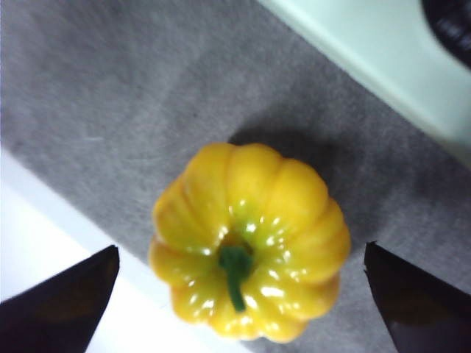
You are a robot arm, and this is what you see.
If I want the fingers aimed exactly at the yellow-orange pumpkin near column 251, row 243, how do I shift them without going forward? Right 0.3 cm / up 0.6 cm.
how far away is the yellow-orange pumpkin near column 251, row 243 from the camera in this shot 11.9 cm.
